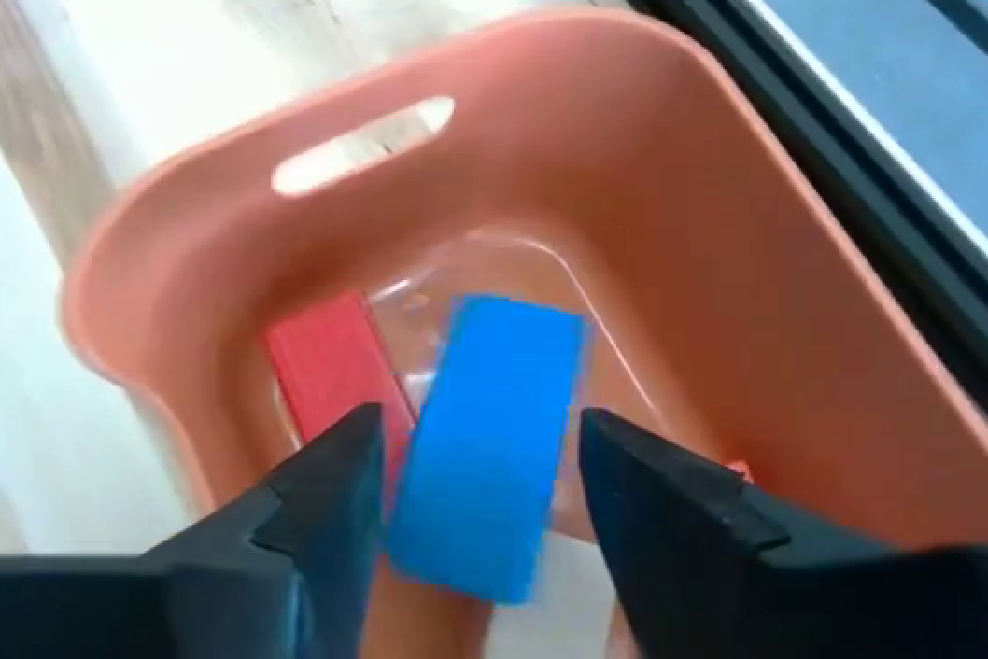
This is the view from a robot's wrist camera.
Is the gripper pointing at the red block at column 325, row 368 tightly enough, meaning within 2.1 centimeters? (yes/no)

no

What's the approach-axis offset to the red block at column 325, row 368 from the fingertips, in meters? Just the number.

0.052

